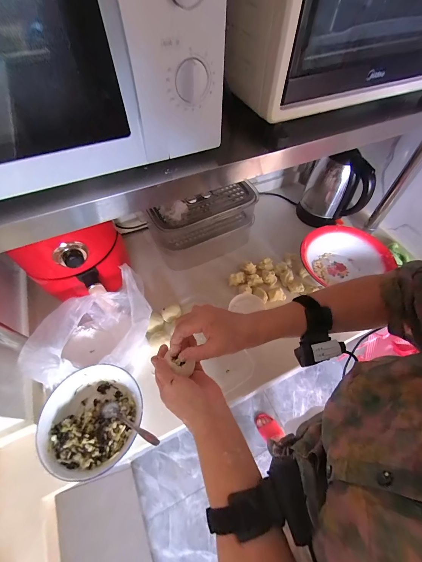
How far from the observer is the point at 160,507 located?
105.8 cm

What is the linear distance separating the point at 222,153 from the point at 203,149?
0.22 meters

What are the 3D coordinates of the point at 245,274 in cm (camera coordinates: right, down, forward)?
(9.9, -1.9, 70.4)

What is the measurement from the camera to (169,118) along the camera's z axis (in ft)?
0.97

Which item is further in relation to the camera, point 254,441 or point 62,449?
point 254,441

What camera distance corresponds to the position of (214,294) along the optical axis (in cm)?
68.0

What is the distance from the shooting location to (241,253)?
79.2 cm

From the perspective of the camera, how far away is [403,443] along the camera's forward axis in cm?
20.7

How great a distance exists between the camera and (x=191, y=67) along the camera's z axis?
26.3cm

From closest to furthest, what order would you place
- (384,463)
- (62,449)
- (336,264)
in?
(384,463)
(62,449)
(336,264)

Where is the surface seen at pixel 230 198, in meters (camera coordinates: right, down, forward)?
(0.055, -0.230, 0.674)

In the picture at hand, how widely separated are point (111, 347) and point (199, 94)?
55.9 cm

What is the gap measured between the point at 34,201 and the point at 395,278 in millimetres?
503

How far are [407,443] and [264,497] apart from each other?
15.3 cm

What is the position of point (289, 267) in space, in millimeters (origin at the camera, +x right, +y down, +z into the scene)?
(240, -40, 746)

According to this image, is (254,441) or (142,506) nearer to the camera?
(142,506)

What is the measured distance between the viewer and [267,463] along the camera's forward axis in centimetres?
116.2

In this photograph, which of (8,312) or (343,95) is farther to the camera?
(8,312)

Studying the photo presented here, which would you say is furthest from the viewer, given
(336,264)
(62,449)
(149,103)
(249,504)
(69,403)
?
(336,264)

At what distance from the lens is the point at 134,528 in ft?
3.27

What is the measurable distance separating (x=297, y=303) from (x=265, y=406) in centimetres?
110.4

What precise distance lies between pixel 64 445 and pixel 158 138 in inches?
21.98

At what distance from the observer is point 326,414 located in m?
0.33
